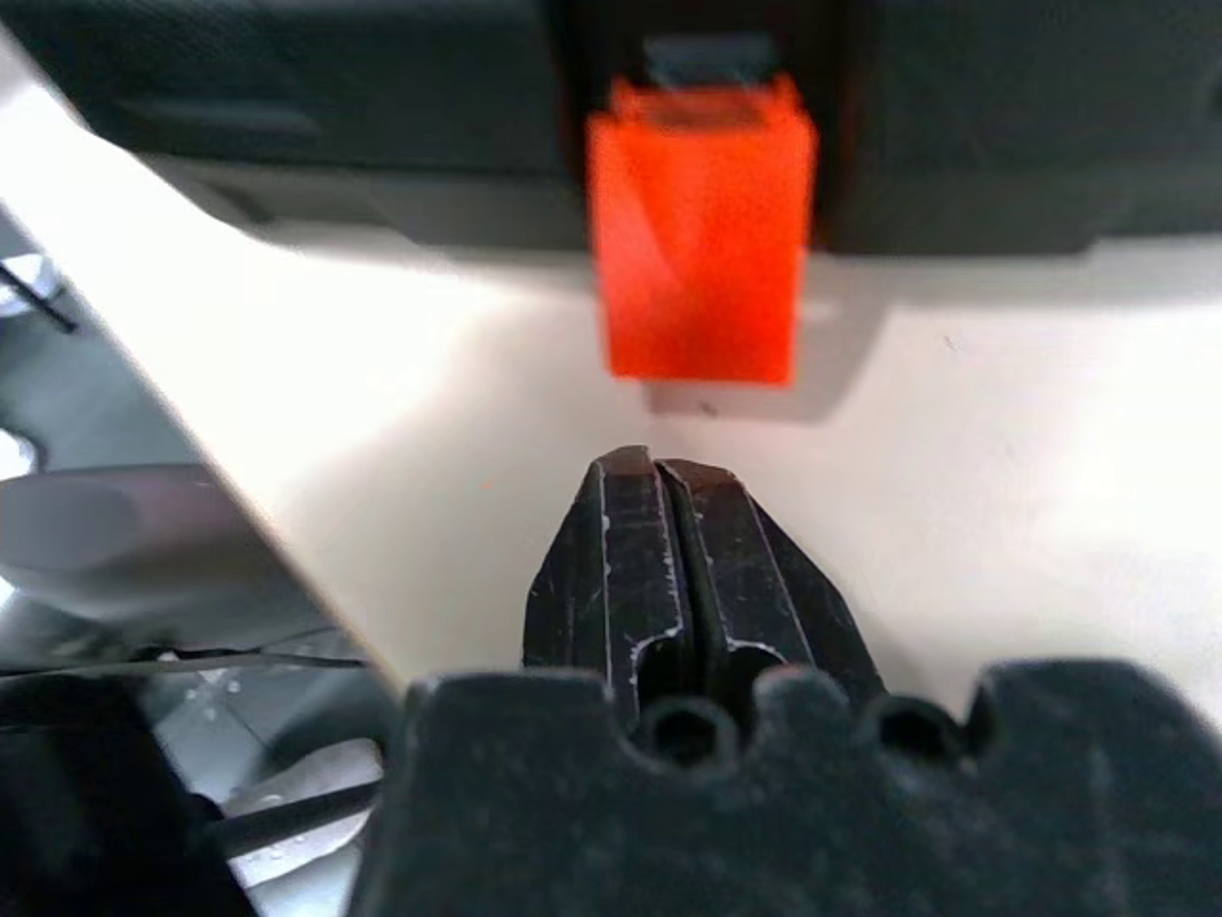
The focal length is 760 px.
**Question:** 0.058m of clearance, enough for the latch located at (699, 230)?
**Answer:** Yes.

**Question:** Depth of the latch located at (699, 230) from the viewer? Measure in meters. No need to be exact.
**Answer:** 0.08m.

